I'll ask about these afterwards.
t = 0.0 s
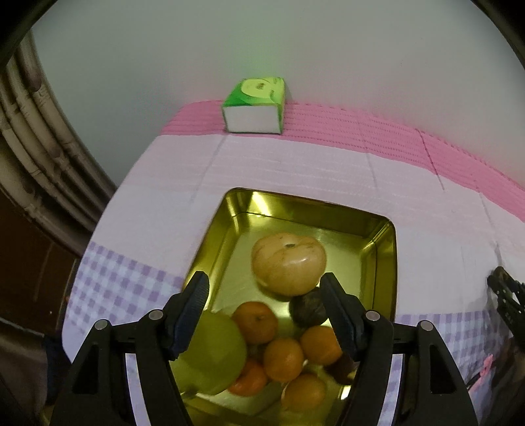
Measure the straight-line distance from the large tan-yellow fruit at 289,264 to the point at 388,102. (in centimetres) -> 41 cm
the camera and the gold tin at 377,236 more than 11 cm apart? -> yes
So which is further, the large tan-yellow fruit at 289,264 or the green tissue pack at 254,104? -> the green tissue pack
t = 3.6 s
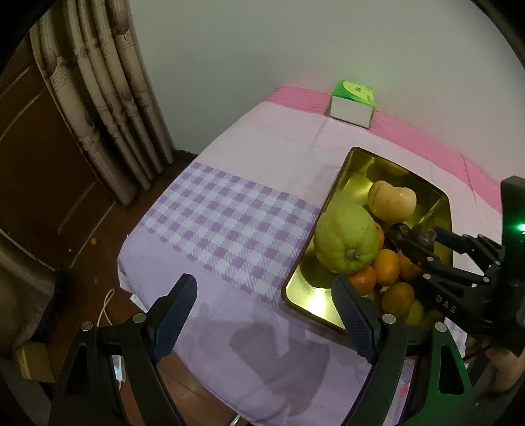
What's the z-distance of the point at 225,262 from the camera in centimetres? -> 22 cm
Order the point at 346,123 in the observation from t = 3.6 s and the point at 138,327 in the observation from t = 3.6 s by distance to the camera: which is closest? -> the point at 138,327 in the observation from t = 3.6 s
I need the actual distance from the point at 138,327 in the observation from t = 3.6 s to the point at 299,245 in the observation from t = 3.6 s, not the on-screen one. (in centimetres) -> 19 cm
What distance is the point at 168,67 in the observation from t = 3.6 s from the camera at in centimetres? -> 56 cm
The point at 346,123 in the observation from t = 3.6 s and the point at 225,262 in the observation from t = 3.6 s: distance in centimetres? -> 37 cm
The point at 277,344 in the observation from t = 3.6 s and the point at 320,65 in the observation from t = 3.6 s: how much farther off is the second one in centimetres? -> 22 cm
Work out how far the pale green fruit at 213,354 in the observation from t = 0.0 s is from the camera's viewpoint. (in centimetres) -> 10 cm
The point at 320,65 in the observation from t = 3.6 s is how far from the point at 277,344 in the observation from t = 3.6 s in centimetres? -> 59 cm
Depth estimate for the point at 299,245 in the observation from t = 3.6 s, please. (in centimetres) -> 23 cm
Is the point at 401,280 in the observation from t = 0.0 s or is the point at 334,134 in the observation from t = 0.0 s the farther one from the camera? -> the point at 334,134 in the observation from t = 0.0 s
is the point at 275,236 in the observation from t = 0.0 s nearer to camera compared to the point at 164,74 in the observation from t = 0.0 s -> yes
